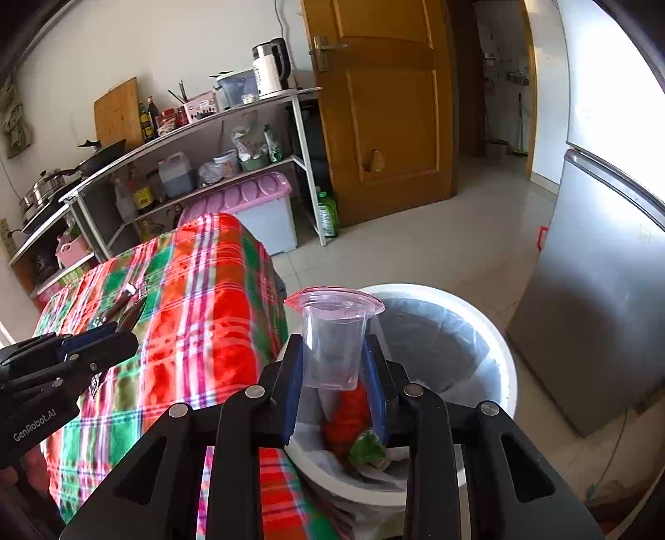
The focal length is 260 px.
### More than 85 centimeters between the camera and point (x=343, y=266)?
Yes.

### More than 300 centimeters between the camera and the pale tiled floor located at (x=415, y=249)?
No.

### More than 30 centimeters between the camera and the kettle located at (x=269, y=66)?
Yes.

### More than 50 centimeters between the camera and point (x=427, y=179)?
Yes.

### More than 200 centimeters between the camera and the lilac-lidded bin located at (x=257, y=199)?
No.

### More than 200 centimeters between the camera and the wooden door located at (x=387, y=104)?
No.

